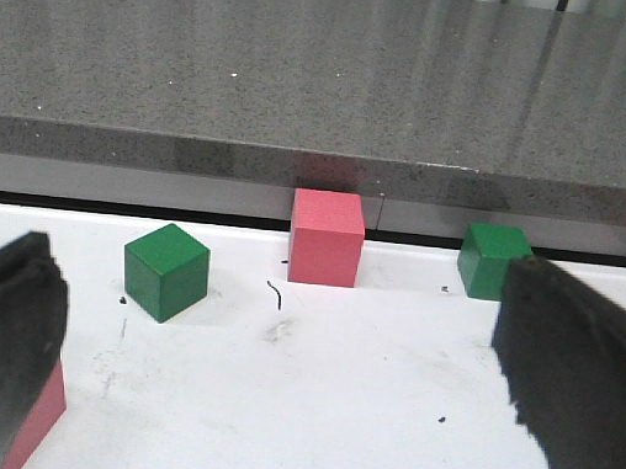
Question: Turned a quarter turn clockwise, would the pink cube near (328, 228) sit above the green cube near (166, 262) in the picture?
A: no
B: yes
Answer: A

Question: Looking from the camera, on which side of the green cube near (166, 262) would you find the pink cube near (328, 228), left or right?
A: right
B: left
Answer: A

